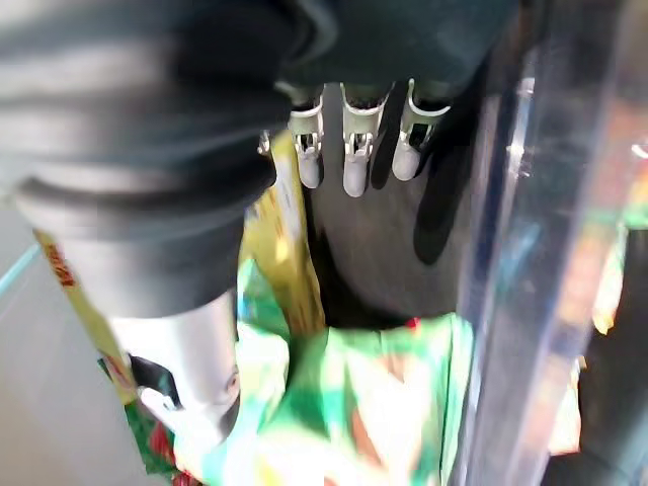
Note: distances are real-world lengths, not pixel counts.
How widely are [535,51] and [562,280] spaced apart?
0.298 feet

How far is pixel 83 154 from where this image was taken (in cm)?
4.4

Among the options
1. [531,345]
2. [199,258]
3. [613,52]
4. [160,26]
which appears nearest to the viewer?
[160,26]

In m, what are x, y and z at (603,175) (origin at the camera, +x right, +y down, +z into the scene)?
(0.108, -0.030, 0.117)

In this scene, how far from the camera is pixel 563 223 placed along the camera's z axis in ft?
0.420

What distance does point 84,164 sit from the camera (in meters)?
0.046

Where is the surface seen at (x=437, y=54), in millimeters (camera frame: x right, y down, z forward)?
(30, -47, 73)

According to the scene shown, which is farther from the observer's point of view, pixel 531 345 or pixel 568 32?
pixel 531 345

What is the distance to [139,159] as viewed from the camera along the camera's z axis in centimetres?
4.7

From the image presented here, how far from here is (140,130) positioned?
0.044 meters

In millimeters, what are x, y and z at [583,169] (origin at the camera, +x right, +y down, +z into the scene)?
(102, -33, 119)

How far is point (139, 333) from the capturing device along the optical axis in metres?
0.067

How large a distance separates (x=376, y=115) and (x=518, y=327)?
0.118m

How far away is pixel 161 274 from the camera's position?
59 millimetres

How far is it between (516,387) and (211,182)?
17.9 cm

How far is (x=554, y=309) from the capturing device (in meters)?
0.141

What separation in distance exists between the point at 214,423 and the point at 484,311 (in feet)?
0.448

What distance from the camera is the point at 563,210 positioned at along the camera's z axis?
0.127 metres

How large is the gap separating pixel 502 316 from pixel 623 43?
0.368ft

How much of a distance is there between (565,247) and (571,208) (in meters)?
0.016

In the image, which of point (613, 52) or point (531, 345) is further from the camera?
point (531, 345)

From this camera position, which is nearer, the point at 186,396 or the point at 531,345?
the point at 186,396

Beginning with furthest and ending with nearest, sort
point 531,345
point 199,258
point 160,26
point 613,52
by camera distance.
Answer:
point 531,345 → point 613,52 → point 199,258 → point 160,26
